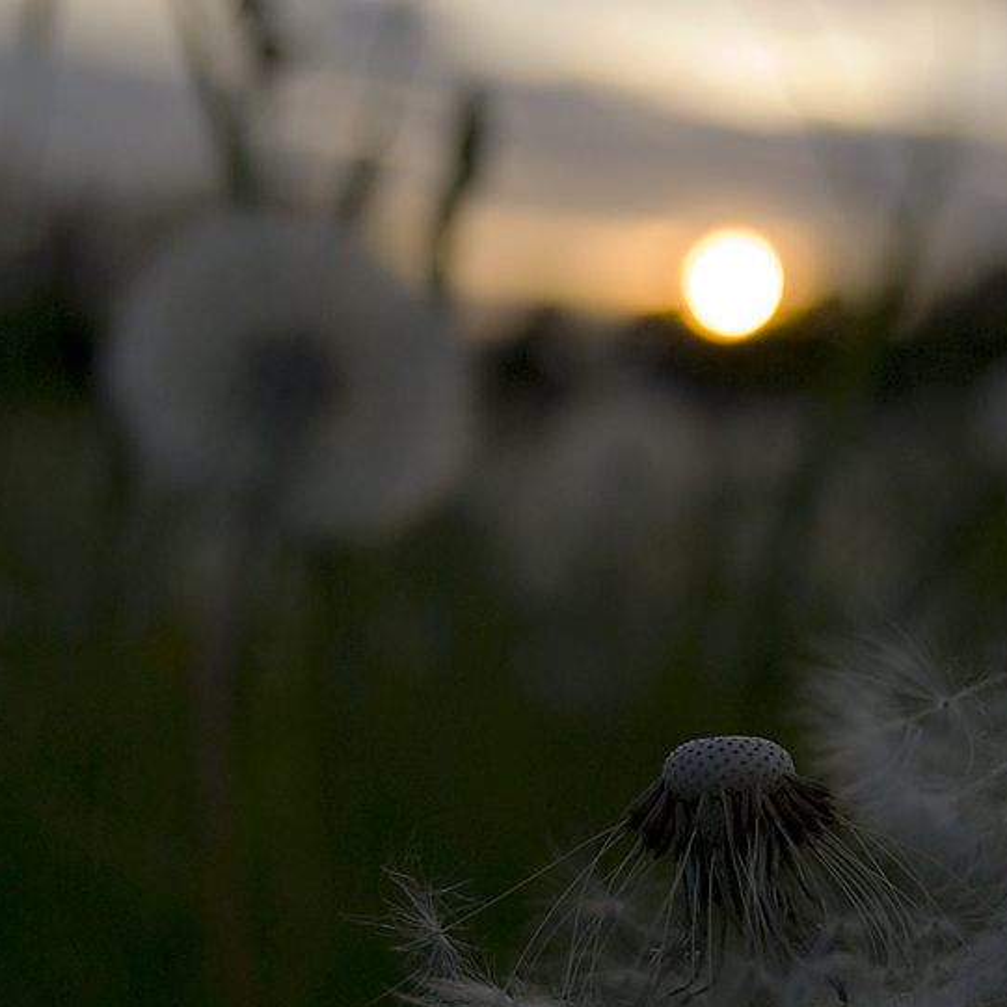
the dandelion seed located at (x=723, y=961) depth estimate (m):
0.158
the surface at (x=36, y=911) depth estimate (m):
0.279
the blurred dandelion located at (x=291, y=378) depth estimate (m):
0.304
